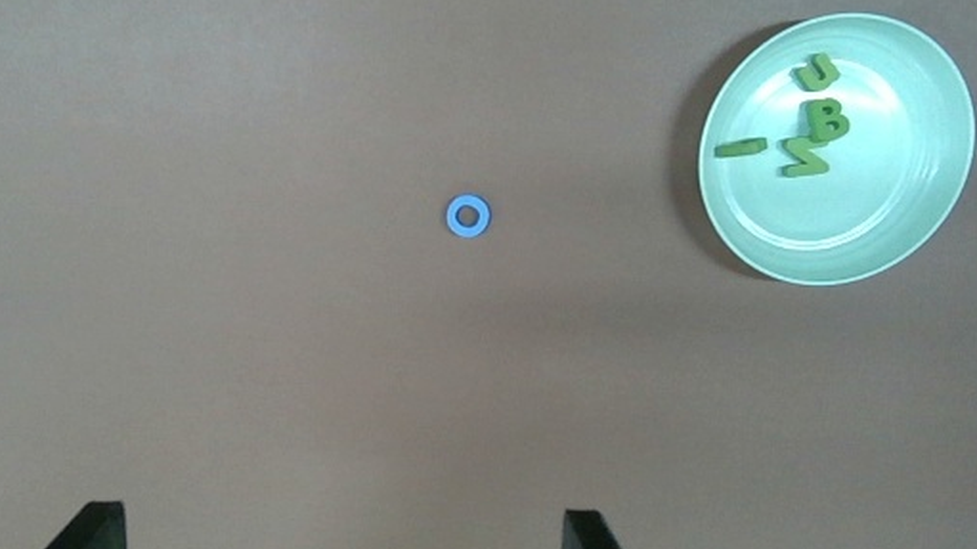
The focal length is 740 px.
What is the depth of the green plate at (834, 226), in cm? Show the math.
Physical size ≈ 19.5 cm
Opposite edges: (747, 59), (926, 237)
Size in pixels = √((926 - 747)² + (237 - 59)²) = 252 px
Distance from the camera = focal length × physical size / size in pixels = 740 × 19.5 / 252 = 57.3 cm
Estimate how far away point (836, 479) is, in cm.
62.2
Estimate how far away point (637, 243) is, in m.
0.584
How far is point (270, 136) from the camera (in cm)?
57.4
